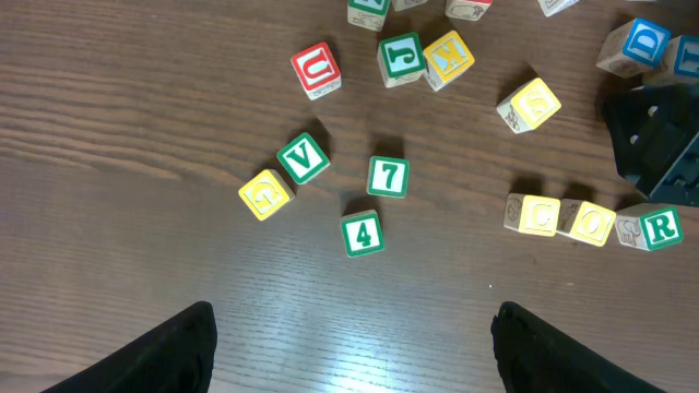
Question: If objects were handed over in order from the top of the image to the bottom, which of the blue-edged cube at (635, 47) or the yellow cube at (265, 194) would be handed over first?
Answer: the blue-edged cube

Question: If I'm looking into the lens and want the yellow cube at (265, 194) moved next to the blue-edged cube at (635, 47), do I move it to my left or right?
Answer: left

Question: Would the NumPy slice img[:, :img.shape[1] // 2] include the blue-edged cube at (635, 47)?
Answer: no

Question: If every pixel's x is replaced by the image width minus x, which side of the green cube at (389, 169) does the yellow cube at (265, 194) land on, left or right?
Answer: right

